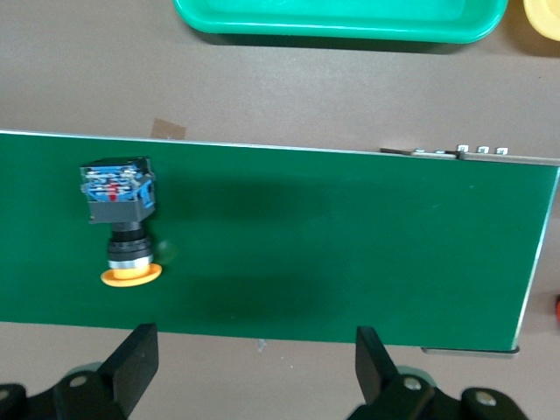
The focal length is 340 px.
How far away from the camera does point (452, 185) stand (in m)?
0.237

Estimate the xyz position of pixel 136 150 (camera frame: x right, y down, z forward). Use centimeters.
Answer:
(-10.1, -4.2, 23.3)

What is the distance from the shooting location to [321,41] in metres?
0.280

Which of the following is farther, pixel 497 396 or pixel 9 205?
pixel 9 205

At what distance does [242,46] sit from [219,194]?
13.3 centimetres

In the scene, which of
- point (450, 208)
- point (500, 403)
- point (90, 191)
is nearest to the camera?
point (500, 403)

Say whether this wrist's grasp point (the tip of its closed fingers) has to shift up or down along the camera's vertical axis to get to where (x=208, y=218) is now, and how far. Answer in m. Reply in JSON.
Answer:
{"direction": "up", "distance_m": 0.055}

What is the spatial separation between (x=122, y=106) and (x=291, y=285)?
213 mm

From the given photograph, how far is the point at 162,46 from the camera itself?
28.3 cm

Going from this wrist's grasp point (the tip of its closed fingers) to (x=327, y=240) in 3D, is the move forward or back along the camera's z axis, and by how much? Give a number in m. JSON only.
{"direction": "forward", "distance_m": 0.083}

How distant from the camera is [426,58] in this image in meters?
0.282

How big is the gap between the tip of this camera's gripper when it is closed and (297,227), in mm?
97

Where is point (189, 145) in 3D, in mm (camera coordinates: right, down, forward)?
(-64, -45, 232)

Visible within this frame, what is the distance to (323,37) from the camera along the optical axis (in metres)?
0.279

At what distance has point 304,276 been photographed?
10.00 inches

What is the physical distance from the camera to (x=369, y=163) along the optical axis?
0.233m

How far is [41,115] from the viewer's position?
29.7cm

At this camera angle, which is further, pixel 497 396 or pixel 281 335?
pixel 281 335

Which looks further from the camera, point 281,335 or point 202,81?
point 202,81

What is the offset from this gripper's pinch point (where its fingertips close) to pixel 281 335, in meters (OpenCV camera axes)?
(0.010, 0.038, 0.101)

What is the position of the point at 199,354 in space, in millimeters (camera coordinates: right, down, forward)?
(-87, 150, 352)

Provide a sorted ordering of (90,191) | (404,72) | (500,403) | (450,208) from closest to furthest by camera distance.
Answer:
(500,403) < (90,191) < (450,208) < (404,72)

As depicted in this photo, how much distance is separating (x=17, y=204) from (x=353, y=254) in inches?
9.68

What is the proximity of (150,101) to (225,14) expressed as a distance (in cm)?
9.6

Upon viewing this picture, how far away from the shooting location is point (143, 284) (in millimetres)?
257

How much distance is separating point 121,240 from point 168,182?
0.166ft

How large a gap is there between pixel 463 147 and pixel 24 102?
38.6cm
